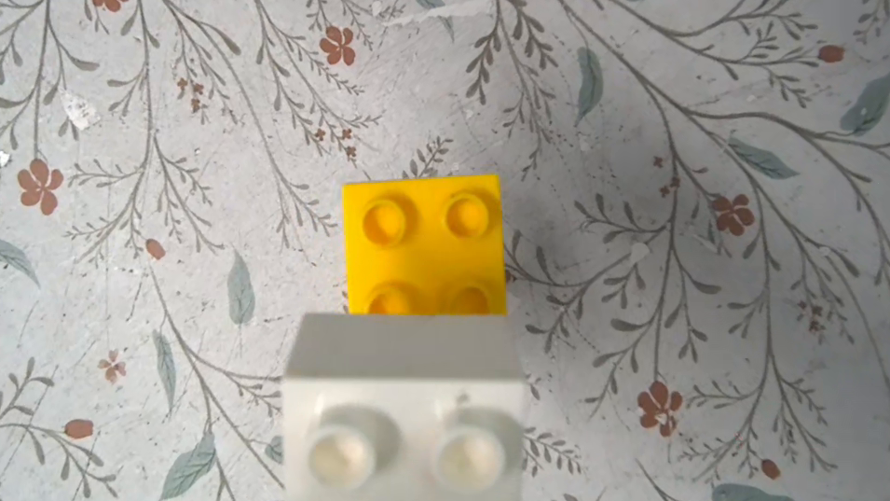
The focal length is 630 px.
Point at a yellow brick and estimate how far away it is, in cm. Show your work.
Pixel: (419, 227)
Opposite edges: (345, 252), (503, 244)
Size in the image = √((503 - 345)² + (252 - 244)²) = 158 px
Physical size ≈ 3.2 cm
Distance = focal length · physical size / size in the image = 630 · 3.2 / 158 = 12.8 cm
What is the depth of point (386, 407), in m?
0.081
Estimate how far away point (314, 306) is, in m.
0.241
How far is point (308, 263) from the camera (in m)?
0.241
